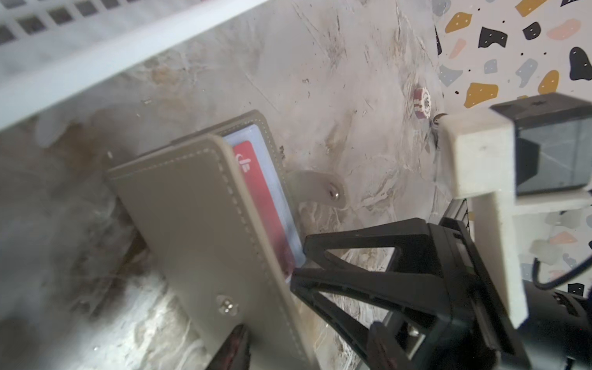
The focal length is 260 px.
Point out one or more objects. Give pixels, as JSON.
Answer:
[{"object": "card holder", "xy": [190, 224]}]

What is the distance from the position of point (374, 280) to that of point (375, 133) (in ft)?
0.577

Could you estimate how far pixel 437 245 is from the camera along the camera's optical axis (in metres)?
0.145

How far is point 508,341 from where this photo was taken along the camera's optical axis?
0.102 m

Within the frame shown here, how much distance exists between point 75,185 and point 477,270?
18.8cm

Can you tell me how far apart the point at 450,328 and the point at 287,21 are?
19.7 centimetres

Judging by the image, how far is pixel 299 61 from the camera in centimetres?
19.4

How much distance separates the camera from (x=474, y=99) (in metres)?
0.472

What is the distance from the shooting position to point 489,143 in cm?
9.1

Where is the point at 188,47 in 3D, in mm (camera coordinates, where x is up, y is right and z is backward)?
(66, -54, -138)

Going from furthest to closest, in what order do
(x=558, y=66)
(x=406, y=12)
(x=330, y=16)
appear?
1. (x=558, y=66)
2. (x=406, y=12)
3. (x=330, y=16)

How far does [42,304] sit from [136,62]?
88 millimetres

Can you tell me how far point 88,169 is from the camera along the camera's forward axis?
0.110m

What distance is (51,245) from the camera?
10.1 centimetres

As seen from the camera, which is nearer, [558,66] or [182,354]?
[182,354]

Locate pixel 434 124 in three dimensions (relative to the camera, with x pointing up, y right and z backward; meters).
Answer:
(0.084, 0.207, -0.382)

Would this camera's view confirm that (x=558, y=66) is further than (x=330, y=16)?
Yes

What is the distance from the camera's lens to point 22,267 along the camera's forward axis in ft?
0.316
